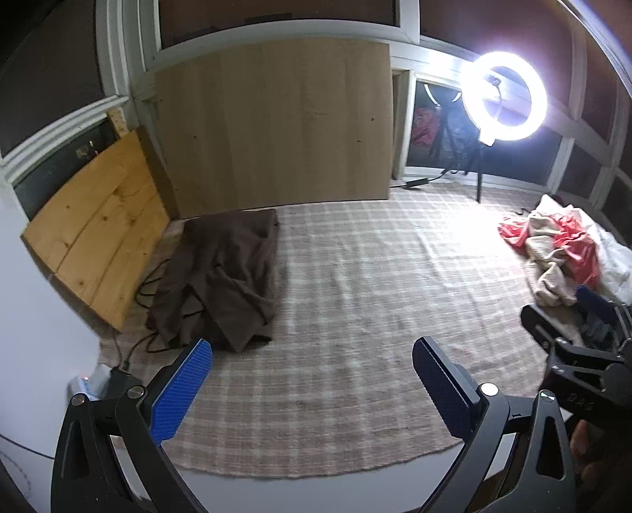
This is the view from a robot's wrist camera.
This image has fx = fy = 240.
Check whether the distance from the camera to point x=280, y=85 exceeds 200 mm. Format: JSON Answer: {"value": true}
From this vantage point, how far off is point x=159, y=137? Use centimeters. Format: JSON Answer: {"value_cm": 43.6}
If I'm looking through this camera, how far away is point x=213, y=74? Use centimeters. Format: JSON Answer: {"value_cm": 36.8}
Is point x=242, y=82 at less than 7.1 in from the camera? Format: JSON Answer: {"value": false}
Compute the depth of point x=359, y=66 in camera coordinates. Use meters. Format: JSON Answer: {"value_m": 0.386}
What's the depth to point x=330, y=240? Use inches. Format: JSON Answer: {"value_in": 19.0}
